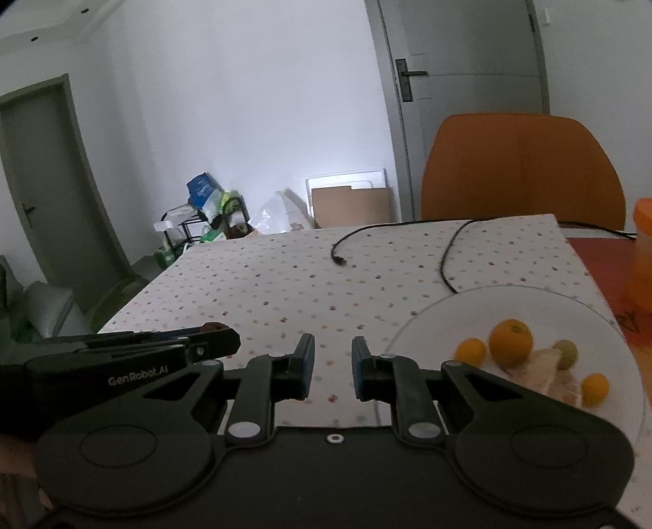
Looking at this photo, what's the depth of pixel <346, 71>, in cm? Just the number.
141.1
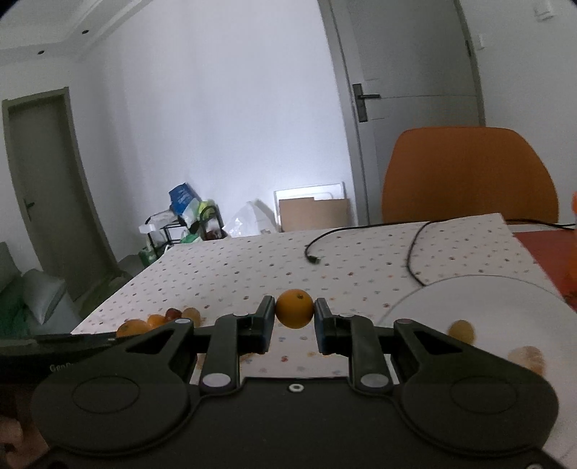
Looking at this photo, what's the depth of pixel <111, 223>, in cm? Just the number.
233.2
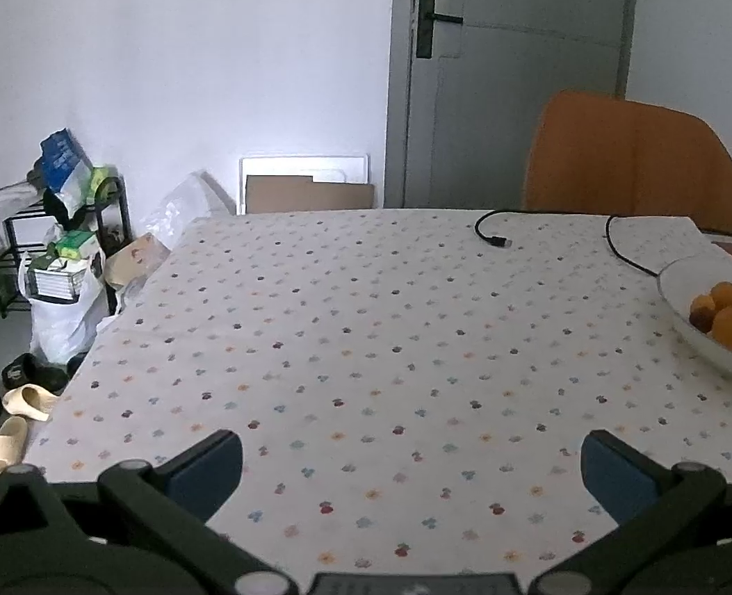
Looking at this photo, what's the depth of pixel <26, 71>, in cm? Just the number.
160.2
